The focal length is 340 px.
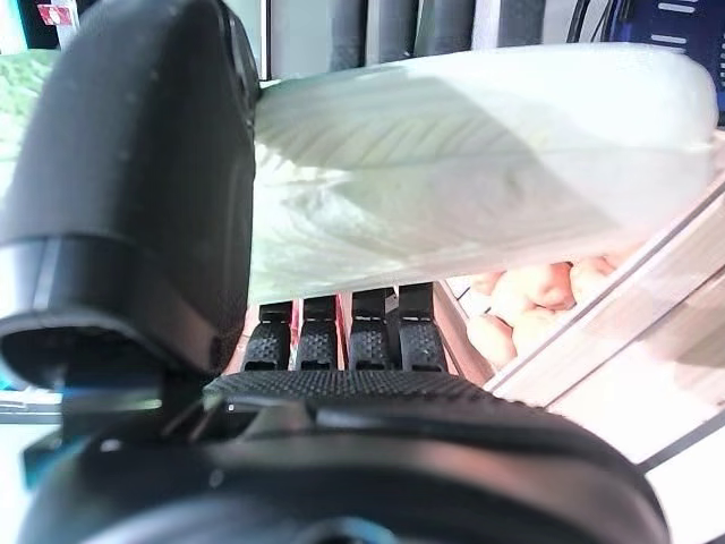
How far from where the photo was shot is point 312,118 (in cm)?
9.1

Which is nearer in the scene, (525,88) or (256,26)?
(525,88)

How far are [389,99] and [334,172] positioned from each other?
0.025m

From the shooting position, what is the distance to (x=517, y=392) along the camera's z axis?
35.8 cm

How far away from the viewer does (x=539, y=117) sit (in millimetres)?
91

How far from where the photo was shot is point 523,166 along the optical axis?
0.093m

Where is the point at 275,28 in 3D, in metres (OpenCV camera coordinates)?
(-0.276, -1.238, 1.729)

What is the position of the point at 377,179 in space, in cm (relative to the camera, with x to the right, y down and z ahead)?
(1.3, -2.6, 9.3)

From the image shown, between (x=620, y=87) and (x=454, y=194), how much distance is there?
50 mm

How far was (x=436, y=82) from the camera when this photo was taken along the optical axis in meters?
0.091

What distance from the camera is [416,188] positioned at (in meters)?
0.094

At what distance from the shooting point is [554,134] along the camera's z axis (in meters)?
0.091

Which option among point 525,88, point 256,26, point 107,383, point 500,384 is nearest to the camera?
point 107,383

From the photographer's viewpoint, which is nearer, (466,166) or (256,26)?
(466,166)

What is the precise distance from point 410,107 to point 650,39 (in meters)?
0.698

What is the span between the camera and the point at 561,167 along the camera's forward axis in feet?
0.307

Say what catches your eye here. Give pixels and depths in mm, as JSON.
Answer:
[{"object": "pale stalk", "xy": [476, 160], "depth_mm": 92}]

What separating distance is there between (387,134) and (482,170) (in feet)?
0.090
